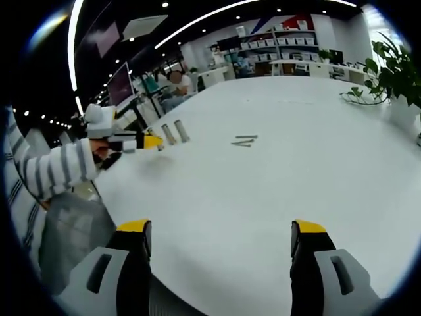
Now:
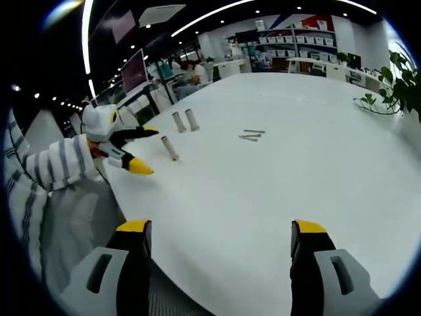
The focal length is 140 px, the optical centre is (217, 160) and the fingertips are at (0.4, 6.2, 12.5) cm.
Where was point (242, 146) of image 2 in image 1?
[235, 153]
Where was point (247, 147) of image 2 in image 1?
[240, 154]
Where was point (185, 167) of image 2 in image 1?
[178, 178]
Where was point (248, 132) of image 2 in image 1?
[240, 138]
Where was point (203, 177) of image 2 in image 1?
[199, 187]
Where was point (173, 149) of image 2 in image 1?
[164, 162]
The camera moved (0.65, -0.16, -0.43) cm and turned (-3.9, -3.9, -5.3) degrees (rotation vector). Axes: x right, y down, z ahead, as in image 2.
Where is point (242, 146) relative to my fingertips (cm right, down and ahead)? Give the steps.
Same point in image 1: (235, 153)
Lens distortion: small
Corrected for the turn = (235, 153) rotated by (3.9, 3.9, 5.3) degrees = (246, 145)
Disparity in x = 246 - 242 = 4 px, too small to triangulate
Depth ≈ 28.7 cm
Right of the camera ≈ 5.3 cm
Down from the camera ≈ -3.0 cm
From the fingertips = (right, down, depth) - fingertips = (5.3, -3.0, 28.7) - (0.4, 6.2, 12.5) = (4.9, -9.2, 16.2) cm
Between the fingers? no
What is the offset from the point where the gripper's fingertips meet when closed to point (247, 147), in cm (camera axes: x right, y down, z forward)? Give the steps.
Same point in image 1: (240, 154)
Lens distortion: small
Corrected for the turn = (240, 154) rotated by (3.9, 3.9, 5.3) degrees = (251, 147)
Disparity in x = 251 - 247 = 4 px, too small to triangulate
Depth ≈ 28.0 cm
Right of the camera ≈ 6.3 cm
Down from the camera ≈ -2.7 cm
From the fingertips = (right, down, depth) - fingertips = (6.3, -2.7, 28.0) - (0.4, 6.2, 12.5) = (5.9, -8.9, 15.5) cm
Between the fingers? no
